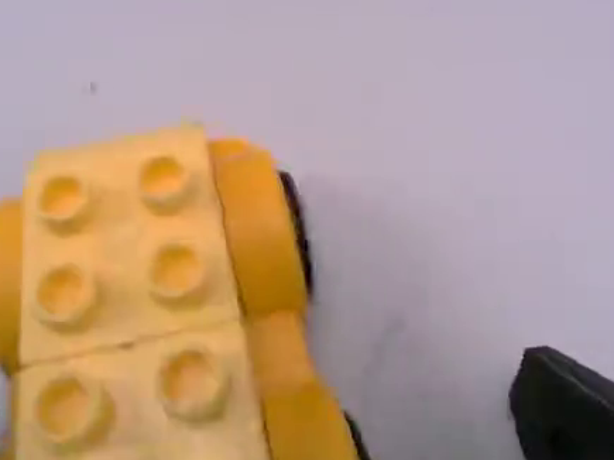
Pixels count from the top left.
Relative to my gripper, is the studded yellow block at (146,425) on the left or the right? left
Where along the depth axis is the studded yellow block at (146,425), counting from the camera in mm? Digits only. 70
